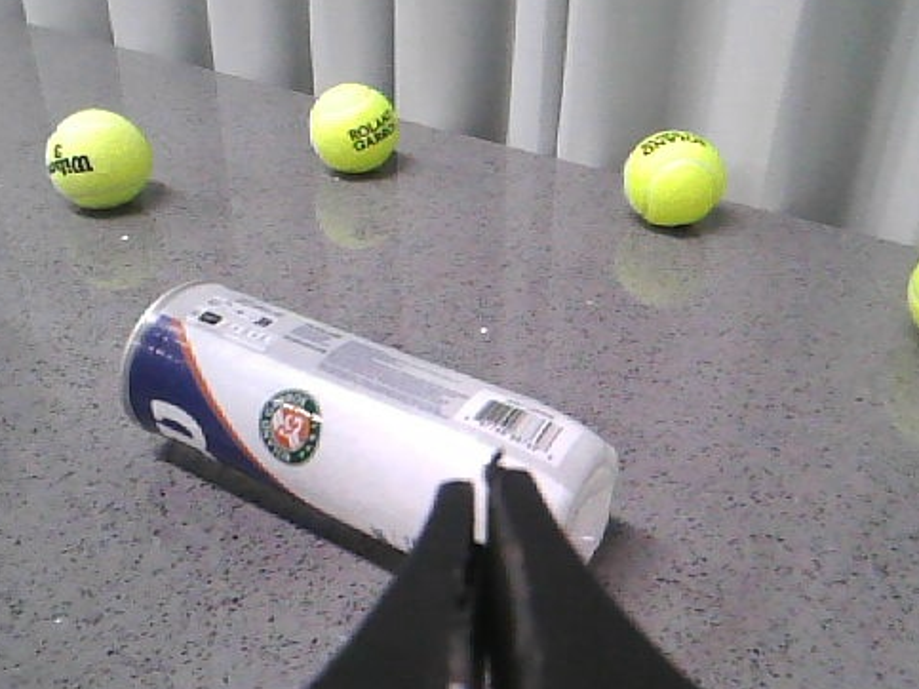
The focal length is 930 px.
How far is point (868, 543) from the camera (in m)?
0.401
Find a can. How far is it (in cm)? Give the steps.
Location: (343, 419)
Opposite edges: (126, 349), (605, 524)
Span in pixels = √((605 - 126)² + (524 - 349)²) = 510 px
Actual span ≈ 21.2 cm
Depth = focal length × actual span / span in pixels = 930 × 21.2 / 510 = 38.7 cm
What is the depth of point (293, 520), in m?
0.401
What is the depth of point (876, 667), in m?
0.348
